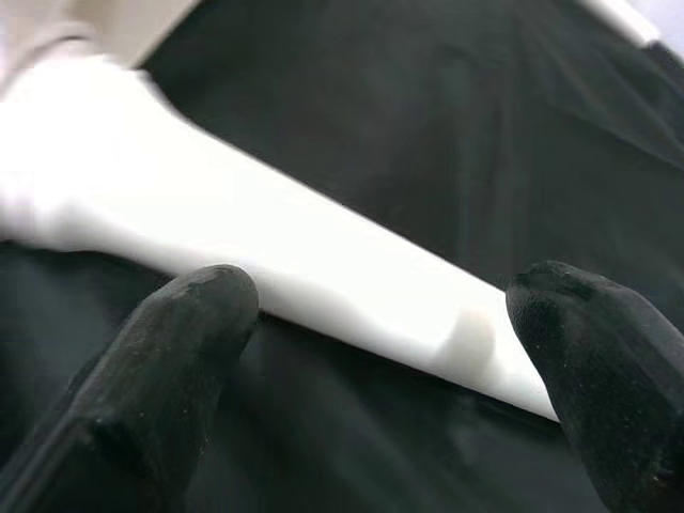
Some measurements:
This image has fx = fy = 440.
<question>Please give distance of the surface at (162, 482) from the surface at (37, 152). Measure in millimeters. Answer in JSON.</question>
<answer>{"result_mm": 79}</answer>
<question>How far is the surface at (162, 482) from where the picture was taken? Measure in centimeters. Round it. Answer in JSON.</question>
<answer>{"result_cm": 6}</answer>
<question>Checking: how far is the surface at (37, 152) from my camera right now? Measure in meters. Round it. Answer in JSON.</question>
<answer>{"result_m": 0.10}</answer>
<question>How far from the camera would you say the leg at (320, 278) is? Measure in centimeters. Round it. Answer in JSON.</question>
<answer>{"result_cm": 12}</answer>
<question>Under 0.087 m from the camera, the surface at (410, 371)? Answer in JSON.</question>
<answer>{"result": false}</answer>
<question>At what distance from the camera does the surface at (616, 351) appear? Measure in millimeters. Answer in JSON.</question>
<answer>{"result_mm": 67}</answer>
